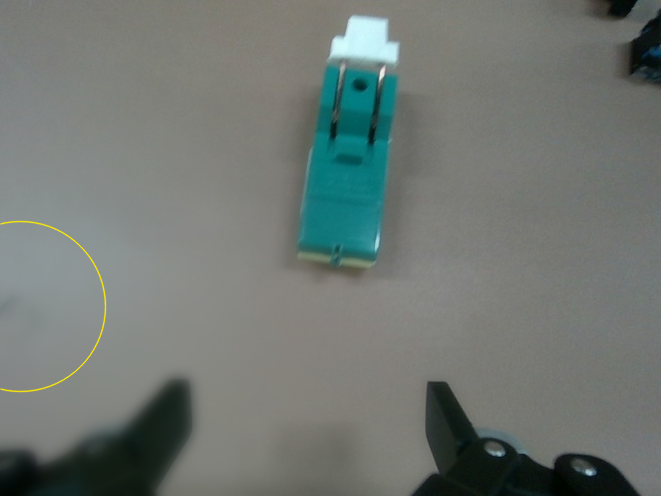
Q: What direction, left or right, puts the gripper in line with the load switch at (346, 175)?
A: right
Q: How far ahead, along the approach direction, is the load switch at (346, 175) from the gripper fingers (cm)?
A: 6.6
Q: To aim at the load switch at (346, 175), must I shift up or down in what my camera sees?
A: up
